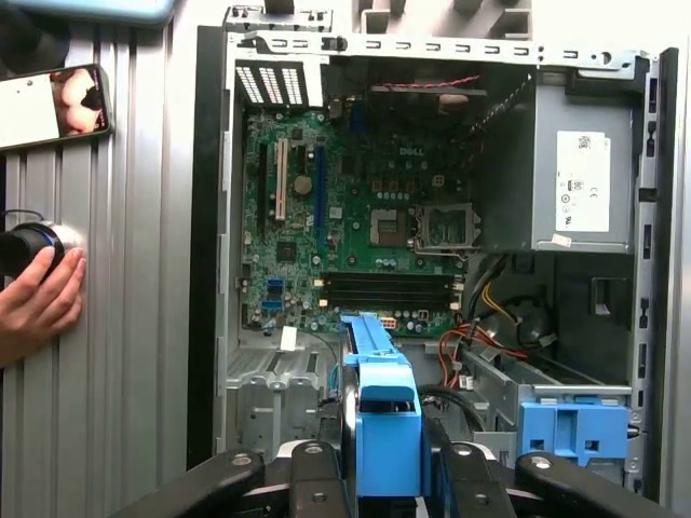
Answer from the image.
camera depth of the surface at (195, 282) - 12.2 inches
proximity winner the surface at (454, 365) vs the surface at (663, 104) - the surface at (663, 104)
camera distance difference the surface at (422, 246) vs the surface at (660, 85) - 5.7 inches
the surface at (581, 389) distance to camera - 12.8 inches
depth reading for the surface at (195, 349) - 12.2 inches
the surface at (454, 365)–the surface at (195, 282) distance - 10.9 inches
